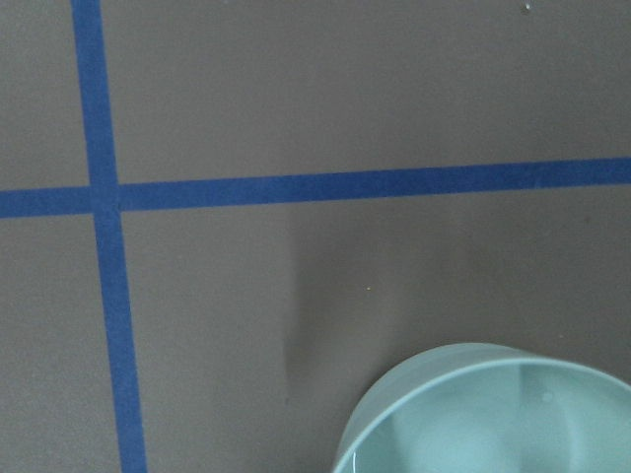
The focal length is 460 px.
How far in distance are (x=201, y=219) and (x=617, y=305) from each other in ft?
0.54

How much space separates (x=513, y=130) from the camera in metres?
0.17

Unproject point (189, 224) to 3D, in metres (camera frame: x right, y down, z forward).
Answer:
(-0.047, -0.005, 0.172)

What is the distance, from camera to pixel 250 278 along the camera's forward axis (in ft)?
0.57

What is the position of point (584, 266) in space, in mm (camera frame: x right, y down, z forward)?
(104, 11, 177)

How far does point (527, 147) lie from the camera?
0.17 metres

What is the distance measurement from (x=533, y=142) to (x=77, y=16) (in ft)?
0.56

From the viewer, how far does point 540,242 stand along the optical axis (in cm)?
17.5

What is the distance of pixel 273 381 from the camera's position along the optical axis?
0.18 m

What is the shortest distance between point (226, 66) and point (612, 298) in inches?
6.77

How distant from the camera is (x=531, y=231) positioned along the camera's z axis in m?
0.17

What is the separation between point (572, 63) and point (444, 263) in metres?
0.09

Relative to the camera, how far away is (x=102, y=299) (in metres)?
0.17

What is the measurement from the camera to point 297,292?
0.18 m

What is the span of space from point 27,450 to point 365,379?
0.14 metres

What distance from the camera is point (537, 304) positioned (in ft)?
0.58

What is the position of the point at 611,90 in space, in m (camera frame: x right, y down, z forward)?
(0.110, -0.055, 0.169)

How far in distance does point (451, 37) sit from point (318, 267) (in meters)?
0.10
